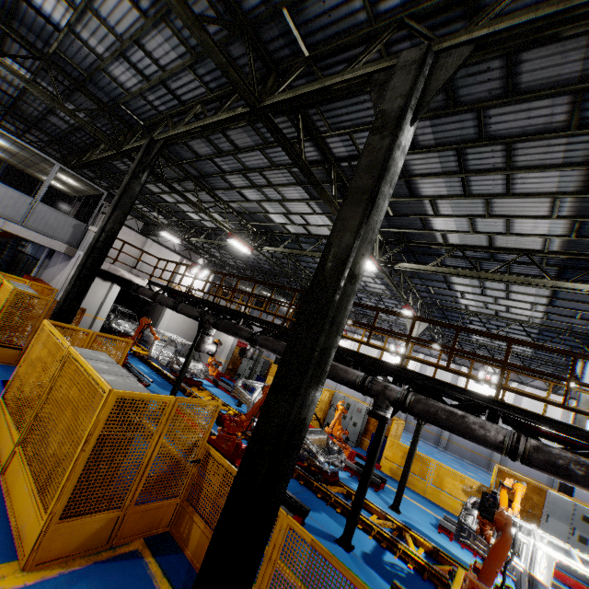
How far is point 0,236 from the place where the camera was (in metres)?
18.1

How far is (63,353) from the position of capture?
17.1 ft

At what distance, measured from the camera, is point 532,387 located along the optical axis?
2541 centimetres

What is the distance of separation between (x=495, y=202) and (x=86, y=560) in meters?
10.9

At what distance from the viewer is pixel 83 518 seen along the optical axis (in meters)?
3.96

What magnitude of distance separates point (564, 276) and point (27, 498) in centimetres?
1453

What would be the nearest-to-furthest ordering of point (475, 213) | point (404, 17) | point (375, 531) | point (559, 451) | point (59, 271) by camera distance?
1. point (404, 17)
2. point (559, 451)
3. point (375, 531)
4. point (475, 213)
5. point (59, 271)

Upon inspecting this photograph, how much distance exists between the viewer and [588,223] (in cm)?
735

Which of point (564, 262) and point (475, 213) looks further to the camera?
point (564, 262)

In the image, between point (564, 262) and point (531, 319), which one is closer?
point (564, 262)

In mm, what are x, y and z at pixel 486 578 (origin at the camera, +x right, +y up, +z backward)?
(3113, -4606, -4777)

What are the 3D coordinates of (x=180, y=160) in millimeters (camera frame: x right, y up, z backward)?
(-4776, 5627, -12375)

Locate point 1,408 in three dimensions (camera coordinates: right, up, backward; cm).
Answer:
(-594, -231, -597)

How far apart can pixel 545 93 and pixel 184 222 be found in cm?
2059

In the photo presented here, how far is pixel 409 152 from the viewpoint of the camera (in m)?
7.25

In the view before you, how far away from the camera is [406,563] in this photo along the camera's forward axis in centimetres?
687

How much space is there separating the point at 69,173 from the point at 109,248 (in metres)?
7.36

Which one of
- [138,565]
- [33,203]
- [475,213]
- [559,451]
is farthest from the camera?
[33,203]

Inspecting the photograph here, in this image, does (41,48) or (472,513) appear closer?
(472,513)

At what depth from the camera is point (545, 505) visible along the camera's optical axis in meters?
11.2

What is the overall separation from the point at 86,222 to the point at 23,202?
42.4 ft

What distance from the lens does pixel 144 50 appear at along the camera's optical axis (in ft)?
24.3

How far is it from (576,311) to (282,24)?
563 inches
